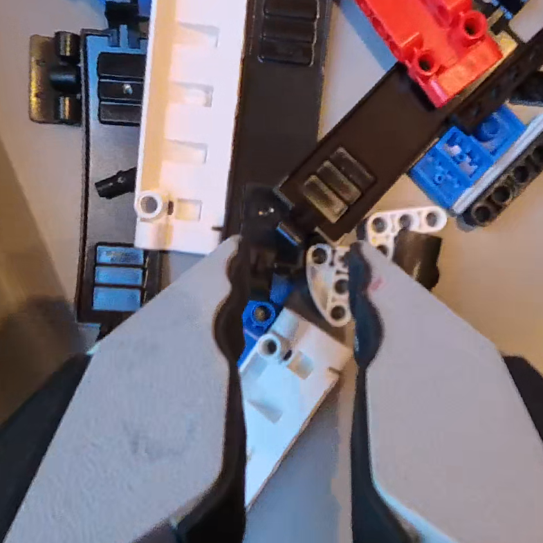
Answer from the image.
Q: In this picture, how far from the camera is the spot at pixel (144, 212)?
A) 15.7cm B) 7.7cm
A: A) 15.7cm
Q: Estimate, in the real 3D scene, the distance from the spot at pixel (416, 48) to the spot at pixel (207, 338).
A) 7.1cm B) 10.8cm
A: B) 10.8cm
Q: Tell me the distance between the camera and the spot at pixel (207, 338).
A) 9.7cm B) 14.3cm
A: A) 9.7cm
Q: More than 8.1cm between the camera and the white angled panel at (285, 389)?
A) Yes B) No
A: A) Yes
